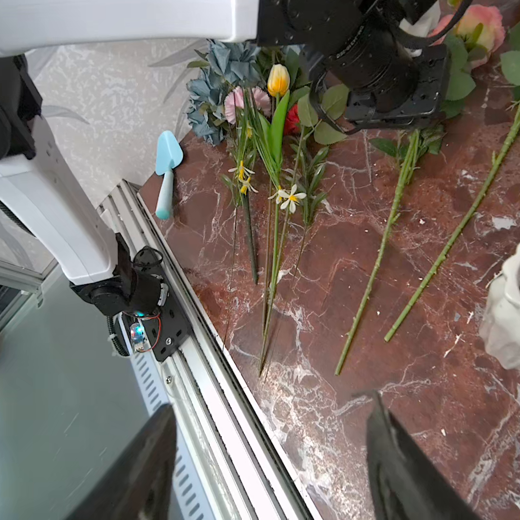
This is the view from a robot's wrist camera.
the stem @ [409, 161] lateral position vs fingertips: right 17.4cm
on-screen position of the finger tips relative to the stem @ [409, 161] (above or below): below
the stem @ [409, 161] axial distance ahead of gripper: 34.3cm
